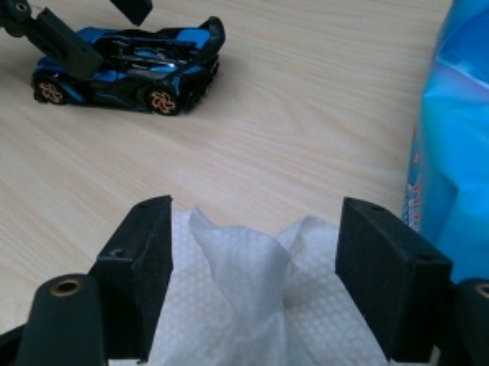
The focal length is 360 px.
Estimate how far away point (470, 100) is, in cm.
12.8
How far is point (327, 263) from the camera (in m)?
0.136
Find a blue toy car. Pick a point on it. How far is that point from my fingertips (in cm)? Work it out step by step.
Where the fingertips would meet: at (248, 223), depth ~ 11.2 cm
Blue toy car: at (154, 75), depth ~ 21.8 cm
Forward = object depth - fingertip depth = 21.8 - 11.2 = 10.6 cm
Right of the fingertips ~ -4.9 cm
Down from the fingertips ~ -8.3 cm
Total distance = sqrt(forward**2 + right**2 + down**2) = sqrt(10.6**2 + (-4.9)**2 + (-8.3)**2) = 14.3 cm
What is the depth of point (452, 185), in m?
0.101
